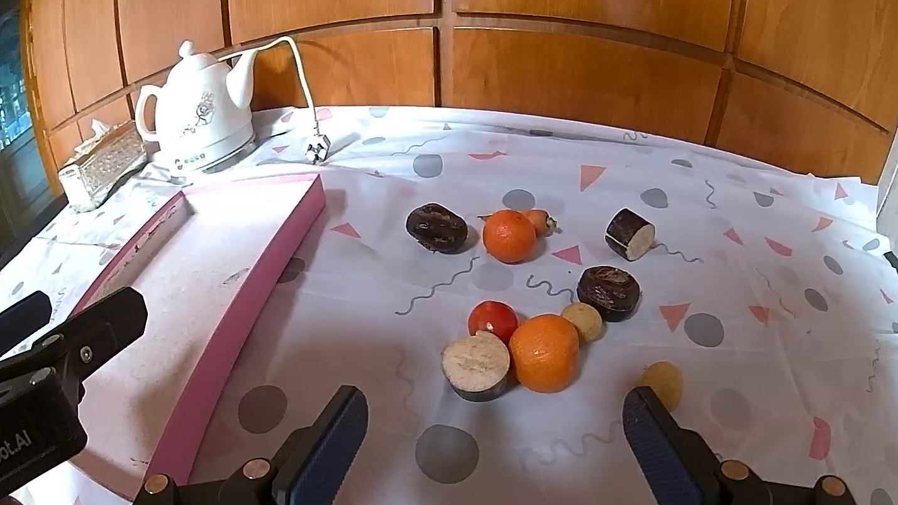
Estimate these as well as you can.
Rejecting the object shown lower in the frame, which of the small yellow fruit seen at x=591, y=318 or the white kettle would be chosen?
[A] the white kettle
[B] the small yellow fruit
A
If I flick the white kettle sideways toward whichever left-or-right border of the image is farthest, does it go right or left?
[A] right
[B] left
A
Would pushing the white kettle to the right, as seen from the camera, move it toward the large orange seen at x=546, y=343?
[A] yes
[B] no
A
